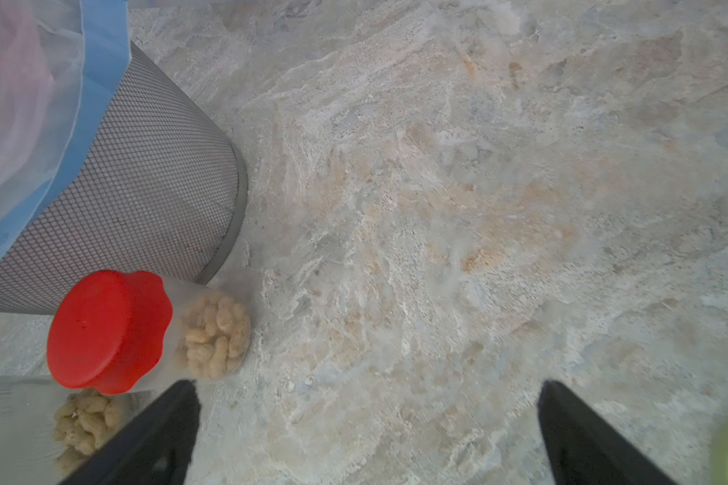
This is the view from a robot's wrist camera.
Which side should I shove the red lid from, right or left, so it slides out of the frame across the more distant side edge?
Left
Is the red lid lost if only the left half of the frame is kept?
No
To blur out the red-lidded jar for privacy, which half of the image should I blur, right or left?
Left
